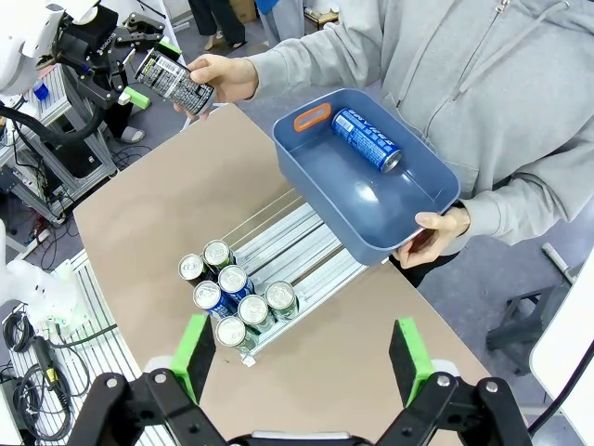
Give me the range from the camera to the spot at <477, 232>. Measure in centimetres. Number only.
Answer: 47.5
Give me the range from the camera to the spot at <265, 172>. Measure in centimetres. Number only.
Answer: 84.9
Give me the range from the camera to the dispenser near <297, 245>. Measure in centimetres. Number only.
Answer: 75.0
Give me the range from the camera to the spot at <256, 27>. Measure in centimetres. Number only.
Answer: 260.3
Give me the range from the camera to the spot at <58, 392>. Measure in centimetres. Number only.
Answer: 71.2
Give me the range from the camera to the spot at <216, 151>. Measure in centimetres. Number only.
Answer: 89.0
